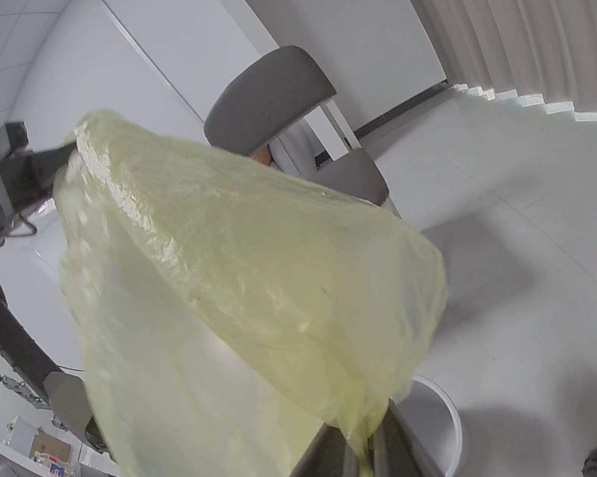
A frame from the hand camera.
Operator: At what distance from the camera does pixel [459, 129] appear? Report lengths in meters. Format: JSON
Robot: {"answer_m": 1.3}
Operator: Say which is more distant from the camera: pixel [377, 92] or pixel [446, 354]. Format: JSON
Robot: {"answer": "pixel [377, 92]"}
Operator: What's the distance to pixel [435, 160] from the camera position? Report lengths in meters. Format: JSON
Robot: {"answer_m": 1.2}
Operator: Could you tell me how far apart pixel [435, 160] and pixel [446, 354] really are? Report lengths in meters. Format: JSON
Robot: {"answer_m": 1.1}
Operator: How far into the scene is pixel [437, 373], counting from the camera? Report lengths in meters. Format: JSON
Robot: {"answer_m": 0.5}
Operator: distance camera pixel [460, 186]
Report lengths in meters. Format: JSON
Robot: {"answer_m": 1.0}
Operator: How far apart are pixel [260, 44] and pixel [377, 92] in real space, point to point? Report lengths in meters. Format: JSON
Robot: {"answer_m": 1.2}
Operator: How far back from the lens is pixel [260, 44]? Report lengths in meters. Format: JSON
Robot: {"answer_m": 1.3}
